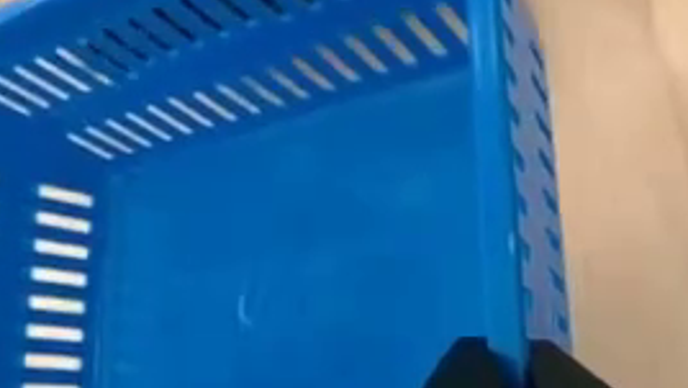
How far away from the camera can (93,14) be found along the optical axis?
0.18 m

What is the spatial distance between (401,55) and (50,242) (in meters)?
0.10

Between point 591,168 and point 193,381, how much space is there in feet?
0.52

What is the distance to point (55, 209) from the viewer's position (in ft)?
0.72

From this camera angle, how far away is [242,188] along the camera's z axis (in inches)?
7.99

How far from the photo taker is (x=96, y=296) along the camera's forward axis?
220 millimetres

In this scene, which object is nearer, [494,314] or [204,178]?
[494,314]

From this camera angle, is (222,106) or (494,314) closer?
(494,314)

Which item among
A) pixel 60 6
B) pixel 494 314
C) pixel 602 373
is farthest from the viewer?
pixel 602 373

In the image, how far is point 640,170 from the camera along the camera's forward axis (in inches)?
10.76

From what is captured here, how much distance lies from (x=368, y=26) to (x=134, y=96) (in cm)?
6.1

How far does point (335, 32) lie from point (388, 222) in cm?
4.1

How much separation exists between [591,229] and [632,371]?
5.0 cm

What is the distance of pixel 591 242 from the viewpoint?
27.9 cm

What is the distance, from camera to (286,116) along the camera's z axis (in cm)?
20.0

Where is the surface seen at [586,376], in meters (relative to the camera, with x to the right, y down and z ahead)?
(0.026, 0.020, 0.087)

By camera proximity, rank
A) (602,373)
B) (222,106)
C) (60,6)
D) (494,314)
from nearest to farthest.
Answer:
1. (494,314)
2. (60,6)
3. (222,106)
4. (602,373)

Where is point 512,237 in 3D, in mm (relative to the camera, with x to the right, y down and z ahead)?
(21, 5, 102)

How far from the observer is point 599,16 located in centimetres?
29.5

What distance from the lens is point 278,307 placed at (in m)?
0.19

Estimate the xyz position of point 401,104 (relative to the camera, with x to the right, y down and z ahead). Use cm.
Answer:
(1.3, -2.0, 18.4)
